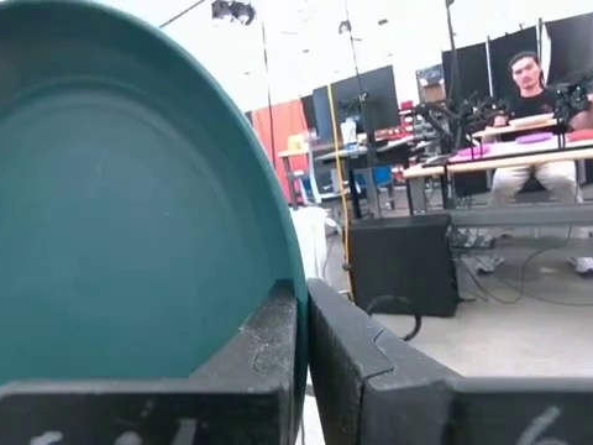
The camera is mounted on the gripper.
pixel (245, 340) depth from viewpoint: 0.07 m.
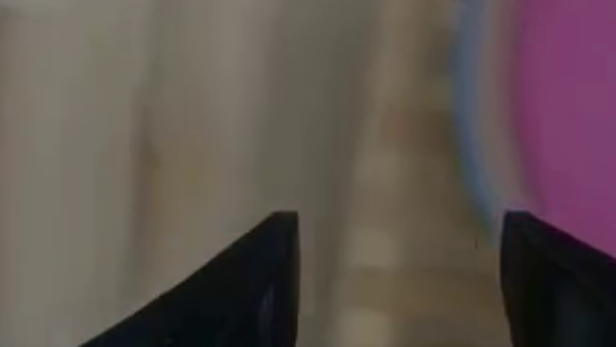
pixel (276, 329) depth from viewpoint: 0.09 m.
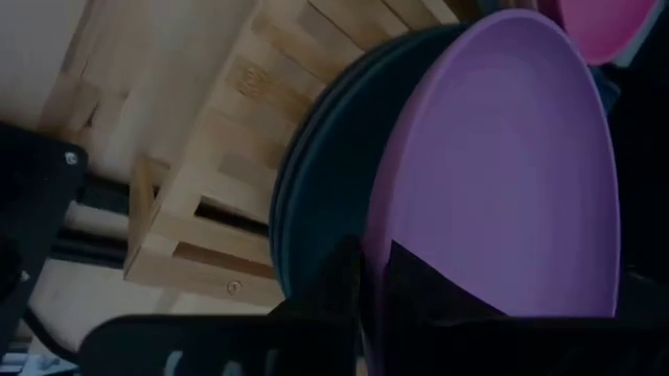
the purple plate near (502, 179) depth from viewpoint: 0.17 m.
